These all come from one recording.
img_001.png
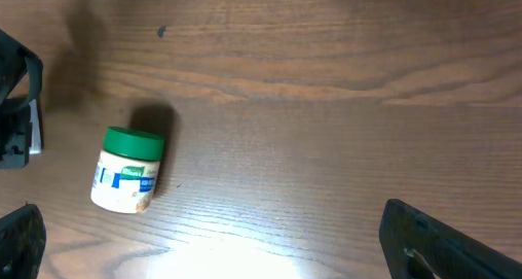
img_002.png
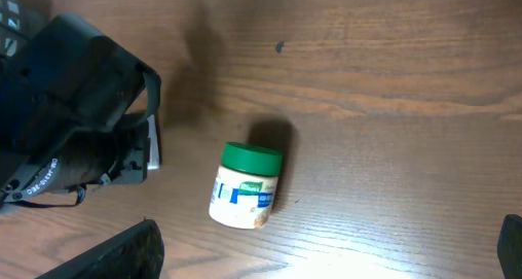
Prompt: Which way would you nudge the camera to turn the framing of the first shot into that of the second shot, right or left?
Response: left

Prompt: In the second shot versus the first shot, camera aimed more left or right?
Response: left

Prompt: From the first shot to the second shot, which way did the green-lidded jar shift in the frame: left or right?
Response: right

